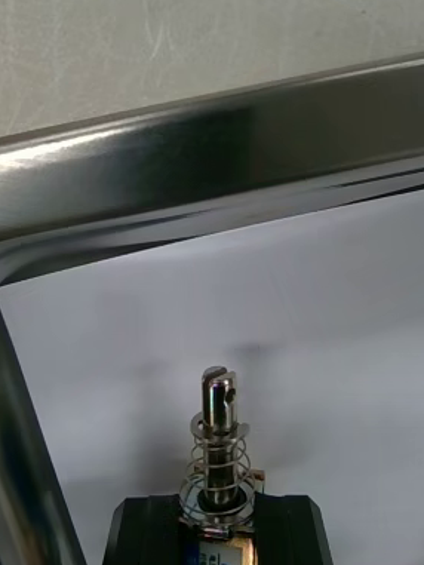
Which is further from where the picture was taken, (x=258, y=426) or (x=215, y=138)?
(x=258, y=426)

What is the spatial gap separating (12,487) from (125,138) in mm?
71

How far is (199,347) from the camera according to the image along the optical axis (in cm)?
10.9

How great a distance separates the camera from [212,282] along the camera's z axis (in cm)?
10.6

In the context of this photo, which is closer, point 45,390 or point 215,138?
point 215,138

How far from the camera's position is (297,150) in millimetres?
72

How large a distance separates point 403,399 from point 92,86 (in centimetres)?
8.3

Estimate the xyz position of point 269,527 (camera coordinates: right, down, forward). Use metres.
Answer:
(0.009, 0.039, 0.096)

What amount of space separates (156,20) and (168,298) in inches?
1.88

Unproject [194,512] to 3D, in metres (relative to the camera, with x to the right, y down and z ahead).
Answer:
(-0.003, 0.038, 0.100)

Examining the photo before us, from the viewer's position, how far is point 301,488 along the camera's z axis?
0.12 metres

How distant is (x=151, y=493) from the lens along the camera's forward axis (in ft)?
0.39

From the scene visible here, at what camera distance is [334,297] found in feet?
0.36

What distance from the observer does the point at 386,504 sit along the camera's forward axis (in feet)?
0.41

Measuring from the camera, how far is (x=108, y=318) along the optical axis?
0.11 meters

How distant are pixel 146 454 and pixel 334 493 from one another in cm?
4.0

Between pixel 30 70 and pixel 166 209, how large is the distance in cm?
4.1

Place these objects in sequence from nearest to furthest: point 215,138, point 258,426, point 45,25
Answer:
1. point 215,138
2. point 45,25
3. point 258,426

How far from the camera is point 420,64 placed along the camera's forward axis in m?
0.07

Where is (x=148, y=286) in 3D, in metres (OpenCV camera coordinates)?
(-0.011, 0.001, 0.105)

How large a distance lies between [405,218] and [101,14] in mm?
64

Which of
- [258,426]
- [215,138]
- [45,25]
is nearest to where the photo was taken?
[215,138]
